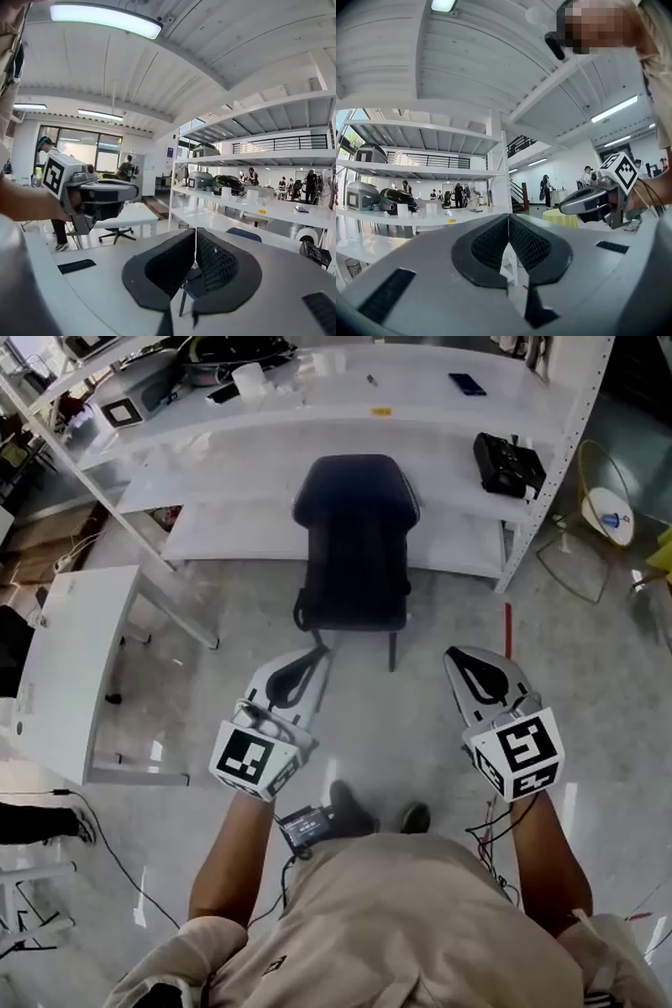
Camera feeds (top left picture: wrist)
Q1. Straight-line distance, the surface at <162, 98> to the surface at <122, 104>? A rough figure will do.
A1. 3 ft

Q2. Straight-line distance, the surface at <180, 166> to the surface at <211, 89>?
A. 13 ft
B. 114 ft
C. 27 ft
D. 56 ft
A2. A. 13 ft

Q3. Straight-line distance, the surface at <170, 71> to the surface at <106, 160>?
A. 7 ft
B. 14 ft
A3. B. 14 ft

Q4. So how far away from us is the surface at <106, 160> in this picture?
A. 15 ft
B. 28 ft
A4. A. 15 ft

